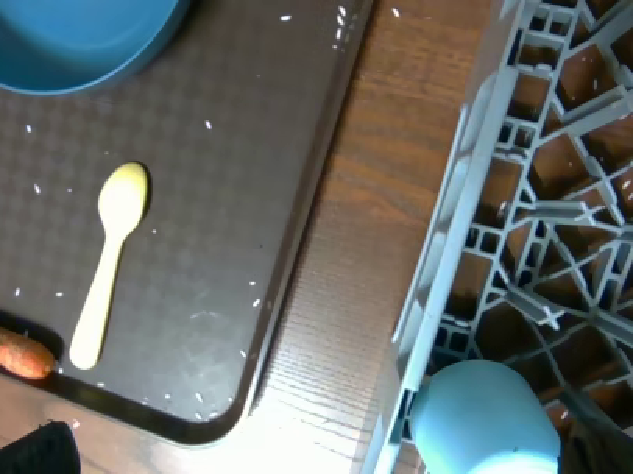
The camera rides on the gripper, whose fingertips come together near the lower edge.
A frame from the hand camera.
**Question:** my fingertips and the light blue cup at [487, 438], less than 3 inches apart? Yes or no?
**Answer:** no

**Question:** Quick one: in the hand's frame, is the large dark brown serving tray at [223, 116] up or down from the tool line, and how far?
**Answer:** up 1.1 inches

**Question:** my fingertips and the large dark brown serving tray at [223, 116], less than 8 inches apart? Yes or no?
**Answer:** no

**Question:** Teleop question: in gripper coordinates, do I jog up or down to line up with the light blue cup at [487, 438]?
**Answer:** down

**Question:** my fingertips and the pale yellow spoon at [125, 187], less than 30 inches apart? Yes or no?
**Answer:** yes

